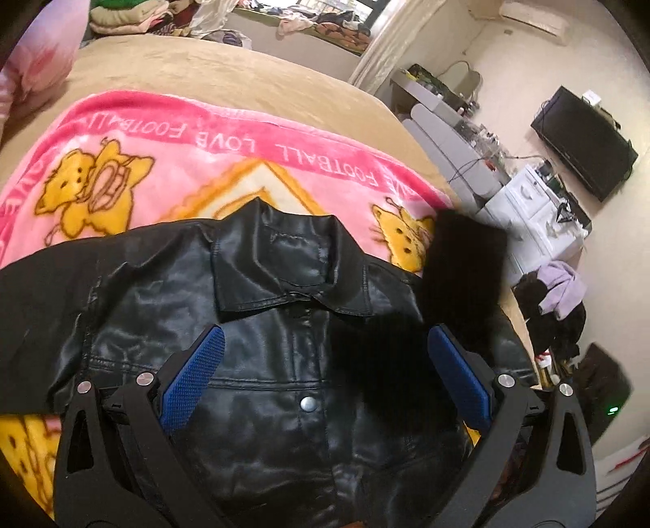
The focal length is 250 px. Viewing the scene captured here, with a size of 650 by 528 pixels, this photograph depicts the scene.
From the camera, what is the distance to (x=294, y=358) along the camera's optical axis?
23.7 centimetres

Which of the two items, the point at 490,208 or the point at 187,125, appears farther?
the point at 490,208

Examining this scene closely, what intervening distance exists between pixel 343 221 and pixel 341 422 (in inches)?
11.70

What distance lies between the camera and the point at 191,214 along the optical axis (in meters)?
0.286

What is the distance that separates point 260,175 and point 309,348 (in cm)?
28.0

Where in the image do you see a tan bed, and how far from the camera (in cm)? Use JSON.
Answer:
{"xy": [243, 77], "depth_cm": 67.5}

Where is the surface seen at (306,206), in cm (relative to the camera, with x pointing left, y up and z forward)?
(2.8, 8.2, 38.8)

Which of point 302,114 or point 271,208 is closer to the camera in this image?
point 271,208

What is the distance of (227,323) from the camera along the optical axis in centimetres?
22.7

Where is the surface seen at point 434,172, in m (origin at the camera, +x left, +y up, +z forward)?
(-0.427, 0.335, 0.871)

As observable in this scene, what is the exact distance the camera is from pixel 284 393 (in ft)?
0.695

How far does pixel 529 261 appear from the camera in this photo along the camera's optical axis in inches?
40.21

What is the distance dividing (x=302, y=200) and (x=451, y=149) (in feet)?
5.429

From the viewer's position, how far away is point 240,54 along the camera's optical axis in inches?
34.52

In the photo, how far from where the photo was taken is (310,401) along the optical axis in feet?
0.711

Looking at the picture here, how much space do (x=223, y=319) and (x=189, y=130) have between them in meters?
0.367

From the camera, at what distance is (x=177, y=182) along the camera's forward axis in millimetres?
301

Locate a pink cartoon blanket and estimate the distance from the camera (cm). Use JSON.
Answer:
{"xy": [170, 162], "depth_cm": 31.4}

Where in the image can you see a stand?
(560,293)

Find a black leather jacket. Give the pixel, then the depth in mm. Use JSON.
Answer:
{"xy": [260, 332], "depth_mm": 236}

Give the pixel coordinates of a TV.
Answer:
(585,137)

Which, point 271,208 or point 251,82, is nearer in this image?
point 271,208
